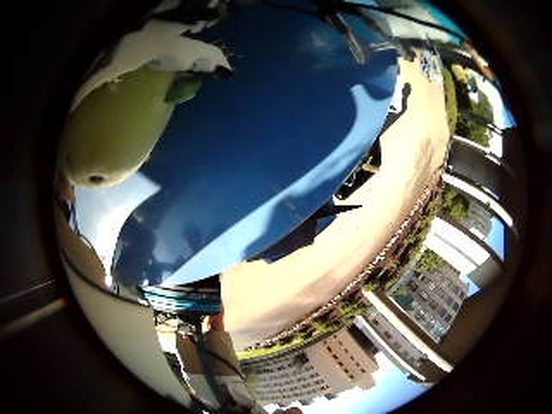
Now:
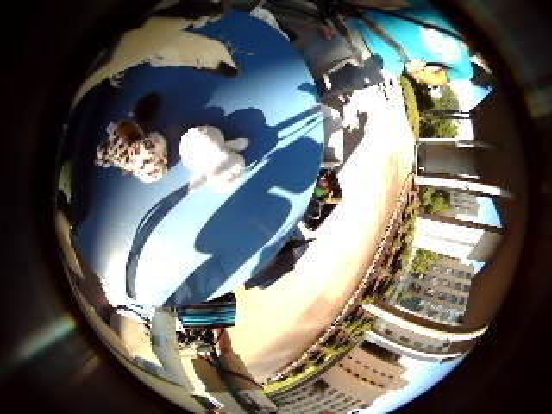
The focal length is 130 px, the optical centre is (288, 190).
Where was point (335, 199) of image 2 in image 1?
[373, 166]
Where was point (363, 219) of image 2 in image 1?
[388, 202]
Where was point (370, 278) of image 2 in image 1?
[376, 265]
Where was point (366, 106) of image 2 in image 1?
[410, 78]
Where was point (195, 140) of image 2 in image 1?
out of view
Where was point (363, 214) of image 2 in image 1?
[389, 196]
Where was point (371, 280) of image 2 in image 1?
[377, 267]
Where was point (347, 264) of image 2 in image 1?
[361, 246]
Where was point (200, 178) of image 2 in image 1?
out of view
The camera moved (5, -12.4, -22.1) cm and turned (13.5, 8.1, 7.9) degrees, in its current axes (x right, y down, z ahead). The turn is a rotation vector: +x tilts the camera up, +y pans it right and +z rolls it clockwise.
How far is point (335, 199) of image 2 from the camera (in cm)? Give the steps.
Match in image 1: (373, 166)
Lens distortion: too large to triangulate
Depth by eye ≈ 124.8 cm
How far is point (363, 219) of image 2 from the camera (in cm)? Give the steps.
Match in image 1: (388, 202)
Lens distortion: too large to triangulate
Depth by eye ≈ 234.5 cm
